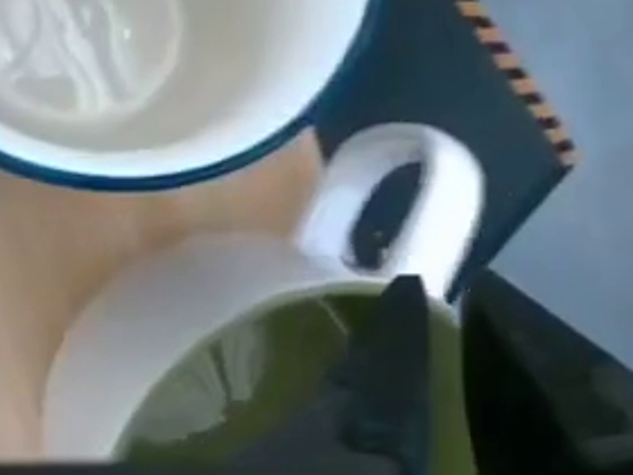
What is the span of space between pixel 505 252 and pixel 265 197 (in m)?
1.29

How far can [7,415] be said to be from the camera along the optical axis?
0.21 meters

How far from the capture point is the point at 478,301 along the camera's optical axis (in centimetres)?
9.2

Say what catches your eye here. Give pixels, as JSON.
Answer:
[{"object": "white mug", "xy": [206, 353]}]

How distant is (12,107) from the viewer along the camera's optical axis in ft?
0.63

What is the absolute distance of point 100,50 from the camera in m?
0.20

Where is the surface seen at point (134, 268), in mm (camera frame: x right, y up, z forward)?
(-52, -8, 215)

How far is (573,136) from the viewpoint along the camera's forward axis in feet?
4.88

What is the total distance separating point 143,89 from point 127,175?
0.307ft

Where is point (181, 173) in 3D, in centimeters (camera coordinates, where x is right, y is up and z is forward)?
(-2.1, 1.0, 11.8)

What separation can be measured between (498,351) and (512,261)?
144.5 cm

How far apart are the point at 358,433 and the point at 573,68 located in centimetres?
154.2

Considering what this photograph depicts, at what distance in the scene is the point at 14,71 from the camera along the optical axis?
19.3 centimetres

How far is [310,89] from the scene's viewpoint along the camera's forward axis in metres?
0.12

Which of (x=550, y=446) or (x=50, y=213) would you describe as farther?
(x=50, y=213)

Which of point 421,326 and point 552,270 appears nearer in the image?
point 421,326

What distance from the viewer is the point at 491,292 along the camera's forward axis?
0.10m

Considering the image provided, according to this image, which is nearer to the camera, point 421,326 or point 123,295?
point 421,326
